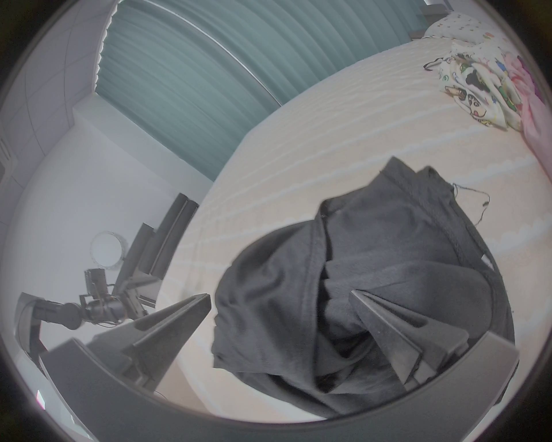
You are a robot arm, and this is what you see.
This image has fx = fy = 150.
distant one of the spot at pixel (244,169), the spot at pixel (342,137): The spot at pixel (244,169)
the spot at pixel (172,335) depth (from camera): 5 centimetres
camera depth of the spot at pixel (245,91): 112 centimetres
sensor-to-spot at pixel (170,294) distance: 44 centimetres
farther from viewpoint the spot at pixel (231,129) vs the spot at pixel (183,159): The spot at pixel (183,159)
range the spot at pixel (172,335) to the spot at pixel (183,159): 257 centimetres
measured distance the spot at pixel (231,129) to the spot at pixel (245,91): 47 centimetres
